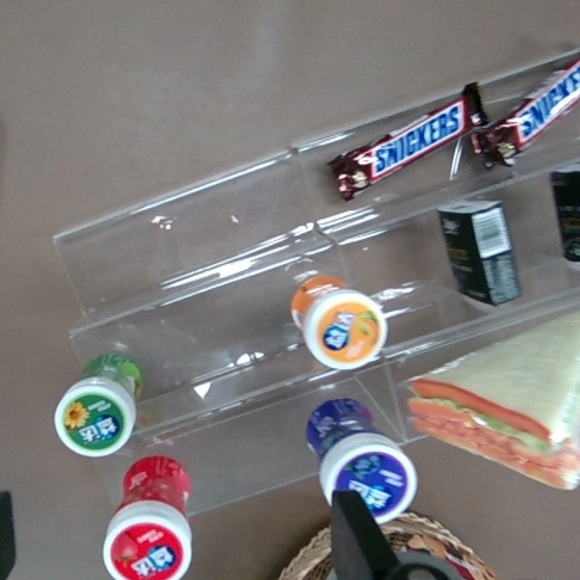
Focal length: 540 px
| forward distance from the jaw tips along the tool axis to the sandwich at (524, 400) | 16.2cm |
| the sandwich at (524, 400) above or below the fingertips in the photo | above |
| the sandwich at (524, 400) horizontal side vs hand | right |
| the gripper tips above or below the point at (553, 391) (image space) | below |
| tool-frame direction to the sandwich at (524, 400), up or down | down |
